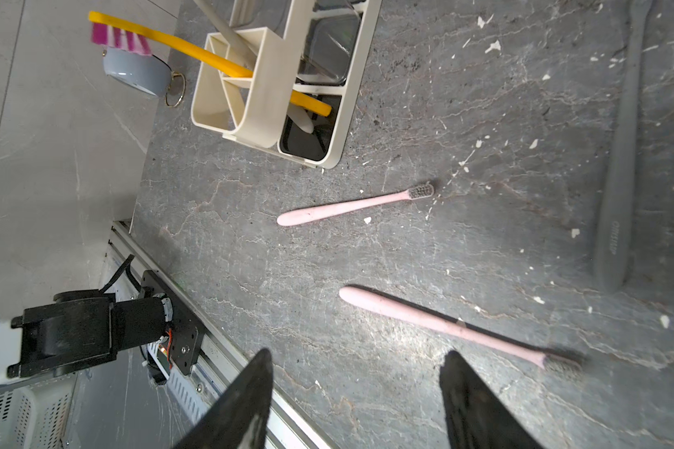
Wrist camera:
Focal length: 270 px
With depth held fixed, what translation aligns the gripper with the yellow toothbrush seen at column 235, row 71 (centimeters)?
Slide 9.3 cm left and 8.0 cm up.
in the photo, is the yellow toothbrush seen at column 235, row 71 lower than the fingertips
No.
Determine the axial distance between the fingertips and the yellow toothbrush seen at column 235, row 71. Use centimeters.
That'd be 15.5 cm.
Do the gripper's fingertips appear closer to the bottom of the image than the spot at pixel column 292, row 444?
No.
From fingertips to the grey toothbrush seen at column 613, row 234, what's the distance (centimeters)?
17.5 cm in a straight line.
